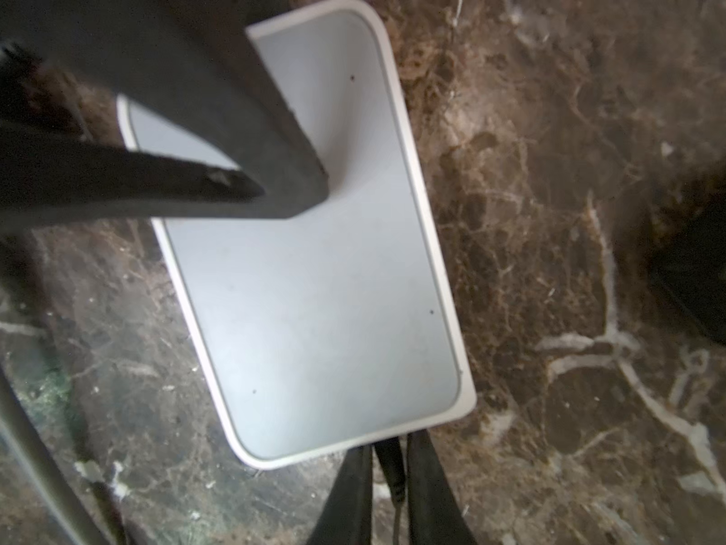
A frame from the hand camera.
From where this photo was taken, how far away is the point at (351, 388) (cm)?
Maybe 8.3 cm.

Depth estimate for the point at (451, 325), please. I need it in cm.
I'd estimate 7.8 cm.

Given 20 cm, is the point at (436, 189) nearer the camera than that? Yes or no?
yes

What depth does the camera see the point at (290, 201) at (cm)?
The depth is 6.9 cm.

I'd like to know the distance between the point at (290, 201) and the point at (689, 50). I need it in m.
Roughly 0.125 m in a straight line.

